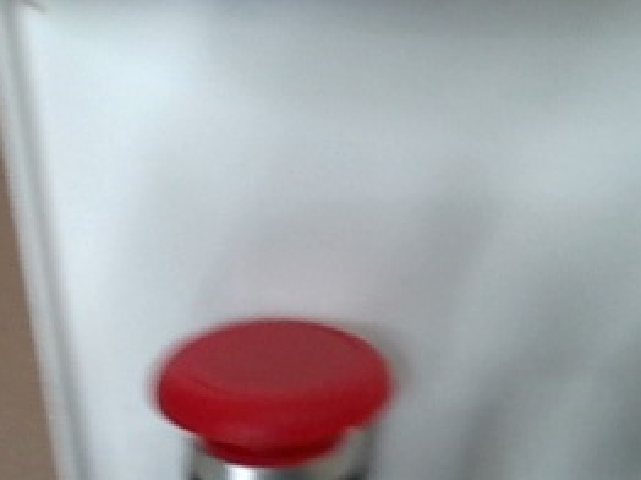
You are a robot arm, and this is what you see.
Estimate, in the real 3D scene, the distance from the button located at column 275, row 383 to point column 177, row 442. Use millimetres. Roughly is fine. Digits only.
60

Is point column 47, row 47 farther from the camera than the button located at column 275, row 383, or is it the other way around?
point column 47, row 47

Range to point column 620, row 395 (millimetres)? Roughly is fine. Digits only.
194

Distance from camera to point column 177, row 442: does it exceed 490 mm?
No.

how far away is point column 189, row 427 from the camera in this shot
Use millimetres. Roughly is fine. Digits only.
160

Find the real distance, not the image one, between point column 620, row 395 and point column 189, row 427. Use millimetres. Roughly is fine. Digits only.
91

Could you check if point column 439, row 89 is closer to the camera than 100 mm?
No.

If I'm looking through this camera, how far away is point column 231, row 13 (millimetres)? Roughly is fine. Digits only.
184

